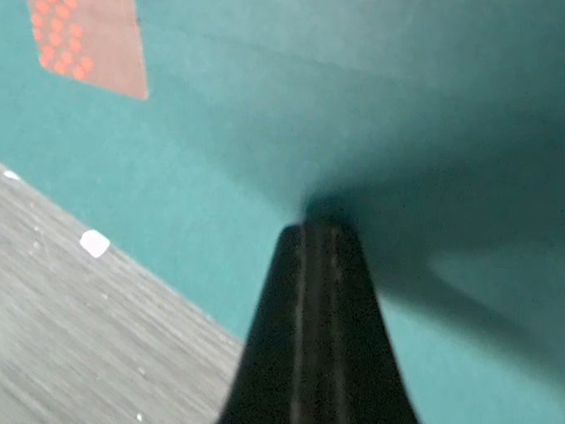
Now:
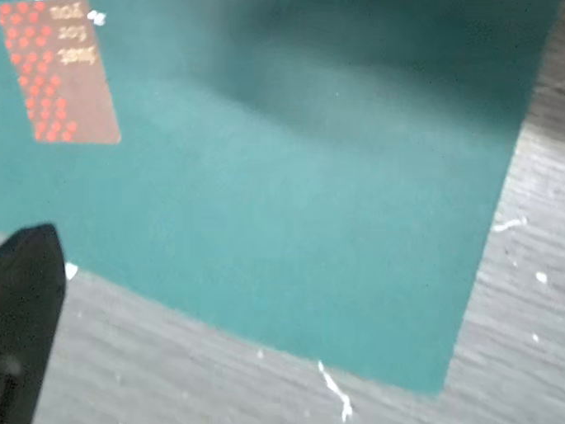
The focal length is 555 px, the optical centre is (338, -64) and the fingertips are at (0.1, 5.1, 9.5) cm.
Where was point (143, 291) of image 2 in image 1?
[166, 281]
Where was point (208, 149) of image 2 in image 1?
[265, 142]
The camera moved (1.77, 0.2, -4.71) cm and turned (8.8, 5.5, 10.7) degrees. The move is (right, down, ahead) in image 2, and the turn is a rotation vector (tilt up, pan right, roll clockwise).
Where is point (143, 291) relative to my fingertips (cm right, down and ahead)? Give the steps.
Same point in image 1: (166, 281)
Lens distortion: small
Without the rotation = (166, 281) rotated by (-8.8, -5.5, -10.7) degrees = (168, 464)
Shift in y = 464 - 291 = 173 px
Pixels from centre = 464 - (-64) = 528 px
Depth = (focal length × move down - pixels from centre × move ahead) / shift = (555 × 0.2 - 528 × (-4.71)) / 173 = (111 - (-2486.88)) / 173 = 2597.88 / 173 = 15.0 cm
Right of the camera ≈ -5.3 cm
Down from the camera ≈ 9.0 cm
Offset = (right, down, depth) - fingertips = (-5.3, 9.0, 15.0) - (0.1, 5.1, 9.5) = (-5.4, 3.9, 5.5) cm
Between the fingers? no
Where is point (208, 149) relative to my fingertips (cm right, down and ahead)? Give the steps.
Same point in image 1: (265, 142)
Lens distortion: small
Without the rotation = (265, 142) rotated by (-8.8, -5.5, -10.7) degrees = (254, 266)
Shift in y = 266 - 149 = 117 px
Pixels from centre = 266 - (-64) = 330 px
Depth = (focal length × move down - pixels from centre × move ahead) / shift = (555 × 0.2 - 330 × (-4.71)) / 117 = (111 - (-1554.3)) / 117 = 1665.3 / 117 = 14.2 cm
Right of the camera ≈ -3.3 cm
Down from the camera ≈ 5.1 cm
Offset = (right, down, depth) - fingertips = (-3.3, 5.1, 14.2) - (0.1, 5.1, 9.5) = (-3.4, 0.0, 4.7) cm
Between the fingers? no
